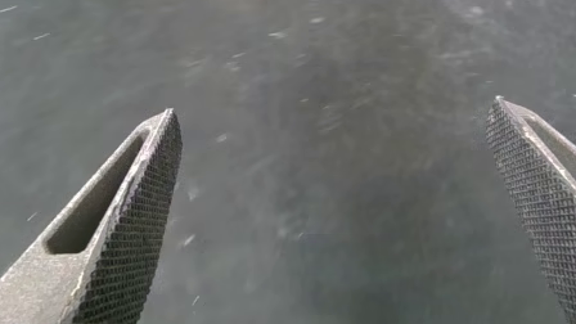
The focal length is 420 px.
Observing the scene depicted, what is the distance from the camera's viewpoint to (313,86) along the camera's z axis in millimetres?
318

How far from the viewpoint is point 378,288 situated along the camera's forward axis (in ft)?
0.943

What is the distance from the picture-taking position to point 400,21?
326mm

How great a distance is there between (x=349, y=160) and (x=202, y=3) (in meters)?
0.177

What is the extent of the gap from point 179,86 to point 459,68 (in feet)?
0.719

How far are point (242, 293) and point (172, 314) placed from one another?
0.049m

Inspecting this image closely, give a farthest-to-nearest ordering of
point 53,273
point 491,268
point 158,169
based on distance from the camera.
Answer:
point 491,268
point 158,169
point 53,273

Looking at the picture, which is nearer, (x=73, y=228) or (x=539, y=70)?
(x=73, y=228)

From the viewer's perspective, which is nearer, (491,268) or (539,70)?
(491,268)

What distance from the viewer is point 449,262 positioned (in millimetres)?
288

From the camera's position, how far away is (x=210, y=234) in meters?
0.299

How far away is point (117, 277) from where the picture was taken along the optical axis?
84 millimetres

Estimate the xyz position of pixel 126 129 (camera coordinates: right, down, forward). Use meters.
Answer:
(-0.122, -0.025, 0.316)

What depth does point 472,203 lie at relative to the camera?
0.970 ft

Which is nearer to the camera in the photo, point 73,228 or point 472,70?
point 73,228

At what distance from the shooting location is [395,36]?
1.063ft

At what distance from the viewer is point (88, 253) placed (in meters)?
0.077

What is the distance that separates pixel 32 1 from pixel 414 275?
1.225 feet

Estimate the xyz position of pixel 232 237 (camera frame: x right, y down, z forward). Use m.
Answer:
(-0.039, 0.052, 0.299)

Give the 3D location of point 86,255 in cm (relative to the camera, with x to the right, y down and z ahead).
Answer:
(-3.6, 1.7, 7.7)

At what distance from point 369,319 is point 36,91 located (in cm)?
30.2

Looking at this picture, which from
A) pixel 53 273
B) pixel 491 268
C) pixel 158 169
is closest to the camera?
pixel 53 273

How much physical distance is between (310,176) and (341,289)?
80 mm
